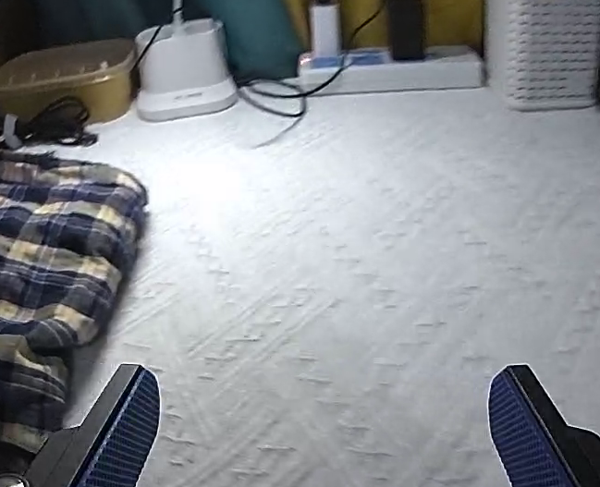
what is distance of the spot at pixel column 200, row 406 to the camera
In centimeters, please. About 27.9 cm.
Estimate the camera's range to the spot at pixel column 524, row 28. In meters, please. About 0.449 m.
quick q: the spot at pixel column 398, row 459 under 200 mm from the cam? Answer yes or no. No.
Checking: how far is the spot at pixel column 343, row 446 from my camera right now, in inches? About 10.1 in.
